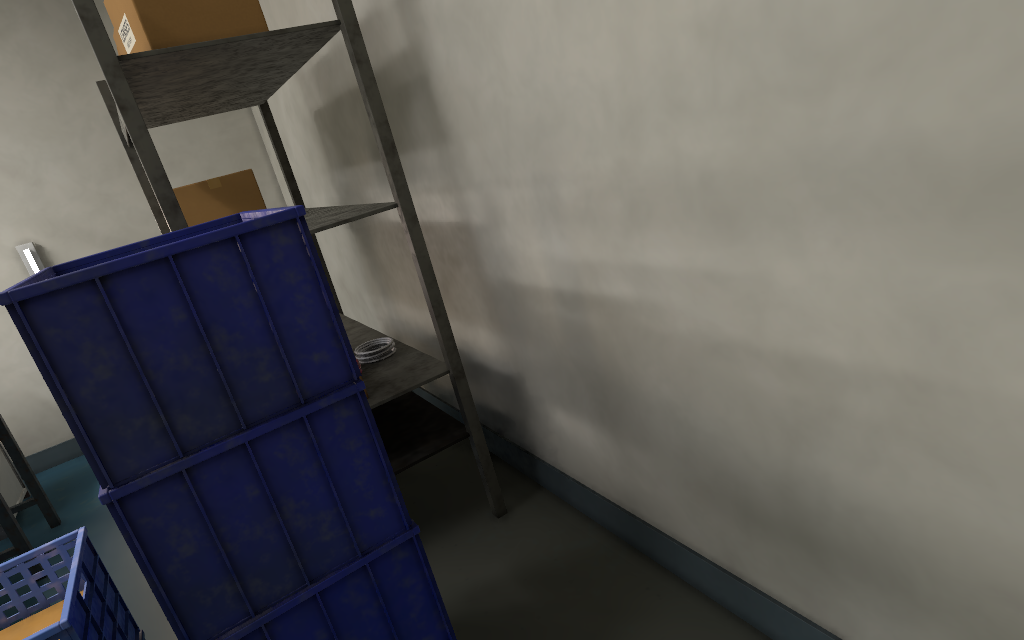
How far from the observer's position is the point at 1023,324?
763 mm

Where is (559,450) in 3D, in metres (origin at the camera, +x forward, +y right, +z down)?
(2.021, 0.155, 0.425)

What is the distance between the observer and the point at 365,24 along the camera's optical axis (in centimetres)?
206.0

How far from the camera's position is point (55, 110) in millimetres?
3522

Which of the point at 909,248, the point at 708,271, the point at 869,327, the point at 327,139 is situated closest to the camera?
the point at 909,248

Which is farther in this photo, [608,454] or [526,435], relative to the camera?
[526,435]

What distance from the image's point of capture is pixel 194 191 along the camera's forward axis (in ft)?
7.83

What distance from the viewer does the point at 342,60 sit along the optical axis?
2.36 meters

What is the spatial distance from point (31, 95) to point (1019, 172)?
14.438 feet

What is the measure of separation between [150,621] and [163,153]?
2.84 meters

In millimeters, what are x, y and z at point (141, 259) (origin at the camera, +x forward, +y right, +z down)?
(852, -509, -83)

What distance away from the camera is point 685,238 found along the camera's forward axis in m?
1.19

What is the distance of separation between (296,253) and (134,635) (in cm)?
115.2

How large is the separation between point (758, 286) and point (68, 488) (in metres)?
3.76

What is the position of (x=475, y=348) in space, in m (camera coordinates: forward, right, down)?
(2.306, -0.136, 0.106)

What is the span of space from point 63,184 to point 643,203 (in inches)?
146.88

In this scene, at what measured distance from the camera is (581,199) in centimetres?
142.2

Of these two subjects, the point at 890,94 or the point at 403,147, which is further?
the point at 403,147

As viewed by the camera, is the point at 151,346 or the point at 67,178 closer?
the point at 151,346

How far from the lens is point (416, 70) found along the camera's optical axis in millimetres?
1874

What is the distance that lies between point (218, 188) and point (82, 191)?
1.85 m

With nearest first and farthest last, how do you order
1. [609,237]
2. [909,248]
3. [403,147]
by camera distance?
[909,248], [609,237], [403,147]

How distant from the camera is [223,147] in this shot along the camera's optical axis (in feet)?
13.05
